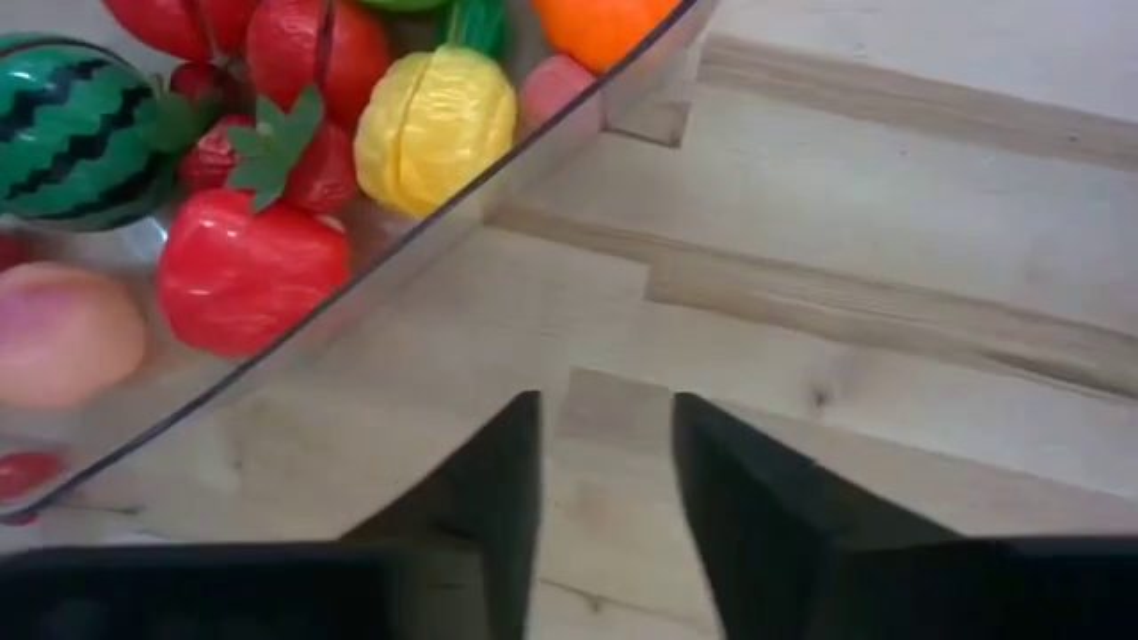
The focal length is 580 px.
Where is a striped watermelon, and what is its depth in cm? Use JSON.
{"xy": [84, 175], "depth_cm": 18.3}
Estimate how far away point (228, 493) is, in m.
0.24
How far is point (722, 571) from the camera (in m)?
0.09
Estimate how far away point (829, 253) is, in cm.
21.5
